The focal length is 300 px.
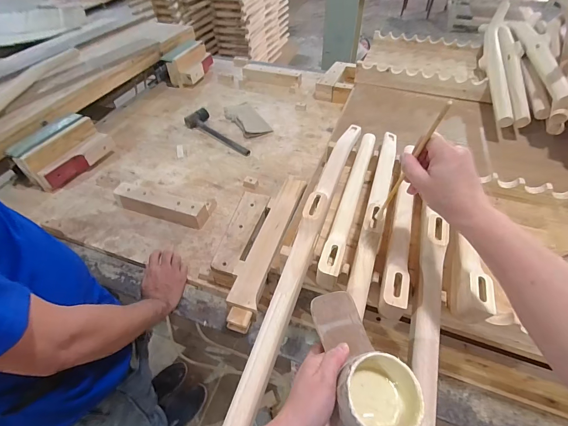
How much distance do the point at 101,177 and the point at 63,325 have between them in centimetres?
70.7

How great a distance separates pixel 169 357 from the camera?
1.339 m

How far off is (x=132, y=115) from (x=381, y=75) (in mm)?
1003

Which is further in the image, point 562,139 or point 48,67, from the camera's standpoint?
point 48,67

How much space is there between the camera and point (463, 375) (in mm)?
588

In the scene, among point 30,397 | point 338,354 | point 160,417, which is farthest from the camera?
point 160,417

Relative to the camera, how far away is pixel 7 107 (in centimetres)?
94.6

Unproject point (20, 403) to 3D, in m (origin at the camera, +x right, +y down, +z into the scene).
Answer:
(-0.380, 0.274, 0.431)

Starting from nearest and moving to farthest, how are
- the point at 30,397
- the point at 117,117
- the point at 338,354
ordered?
the point at 338,354
the point at 30,397
the point at 117,117

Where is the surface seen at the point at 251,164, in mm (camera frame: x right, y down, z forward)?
(-111, -167, 1030)

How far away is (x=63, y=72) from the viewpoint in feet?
3.904

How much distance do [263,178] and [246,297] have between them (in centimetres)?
50.4

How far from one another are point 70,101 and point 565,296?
136.9cm

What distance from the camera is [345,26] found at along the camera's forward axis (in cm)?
179.8

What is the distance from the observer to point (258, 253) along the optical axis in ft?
2.030

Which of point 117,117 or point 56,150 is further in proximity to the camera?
point 117,117

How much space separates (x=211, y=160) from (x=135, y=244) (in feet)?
1.275

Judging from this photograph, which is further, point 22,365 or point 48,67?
point 48,67

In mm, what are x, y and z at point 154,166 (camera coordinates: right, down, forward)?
(-443, -158, 1027)

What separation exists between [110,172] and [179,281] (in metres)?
0.531

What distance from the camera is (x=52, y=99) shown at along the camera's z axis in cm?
103.5

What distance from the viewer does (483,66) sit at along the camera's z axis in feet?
3.305

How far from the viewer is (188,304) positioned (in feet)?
2.326
